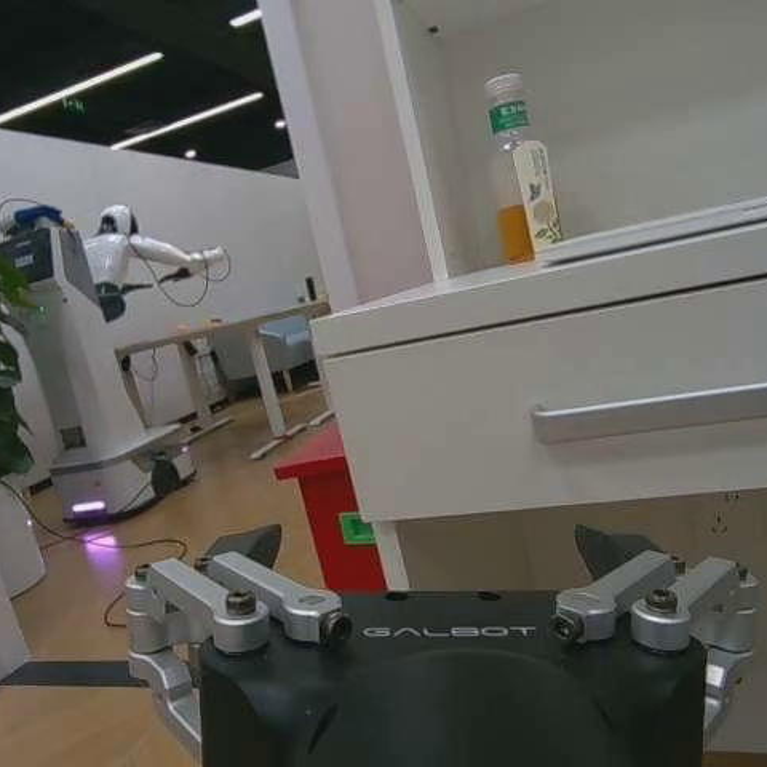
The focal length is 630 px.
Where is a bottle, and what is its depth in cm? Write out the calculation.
Pixel: (520, 168)
Edge pixels: (491, 172), (546, 161)
Size in the image = √((546 - 491)² + (172 - 161)²) = 56 px
Physical size ≈ 6.0 cm
Depth = focal length × physical size / size in the image = 630 × 6.0 / 56 = 67.5 cm
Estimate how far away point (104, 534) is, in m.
2.570
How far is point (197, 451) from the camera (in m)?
3.735
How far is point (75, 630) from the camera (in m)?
1.767
